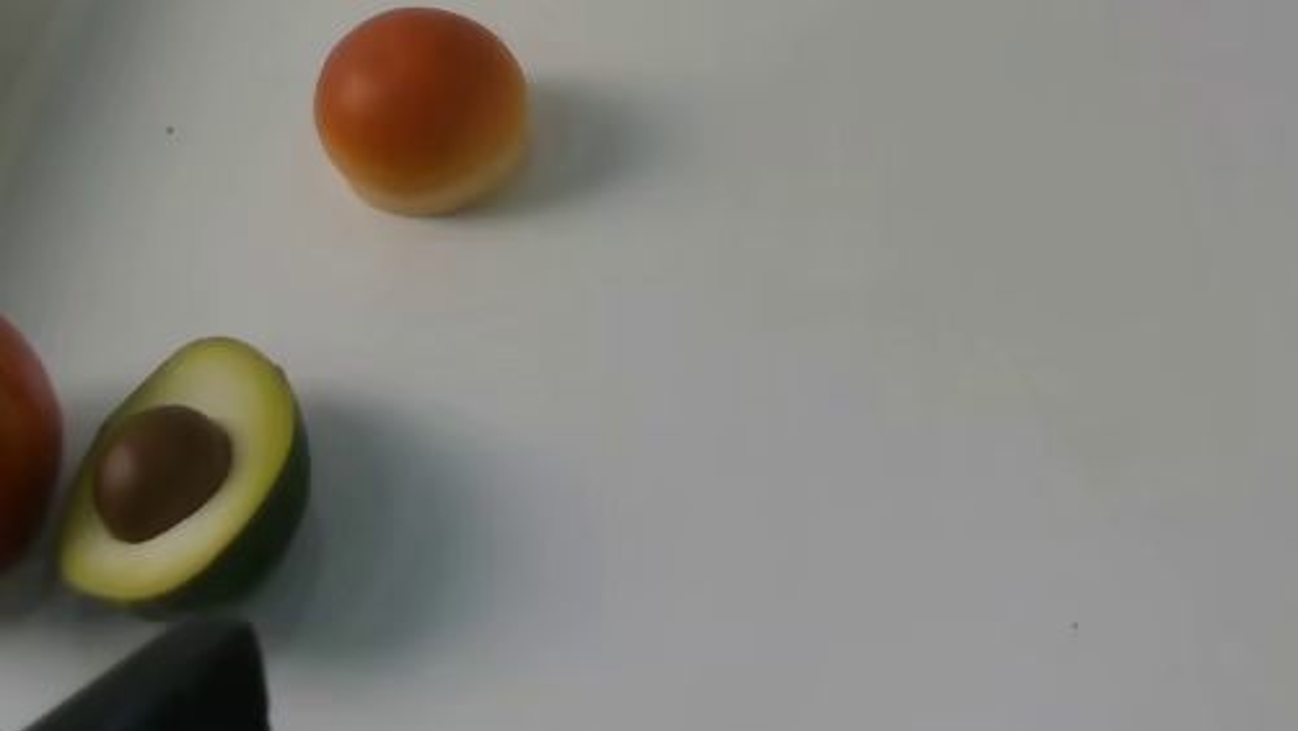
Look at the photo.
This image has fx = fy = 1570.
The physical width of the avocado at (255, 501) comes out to 56 mm.
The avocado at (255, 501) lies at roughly 385 mm from the camera.
